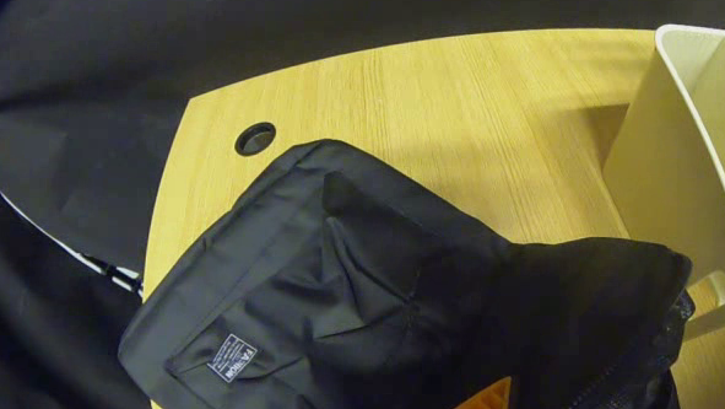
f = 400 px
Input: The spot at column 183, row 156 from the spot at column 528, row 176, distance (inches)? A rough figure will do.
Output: 19 in
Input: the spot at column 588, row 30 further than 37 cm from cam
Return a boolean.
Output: true
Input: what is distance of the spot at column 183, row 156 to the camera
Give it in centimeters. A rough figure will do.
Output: 56 cm
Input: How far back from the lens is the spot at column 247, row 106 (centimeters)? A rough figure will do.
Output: 56 cm
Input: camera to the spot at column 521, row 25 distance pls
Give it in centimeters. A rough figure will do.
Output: 49 cm
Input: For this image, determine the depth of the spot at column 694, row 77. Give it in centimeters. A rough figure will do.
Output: 26 cm
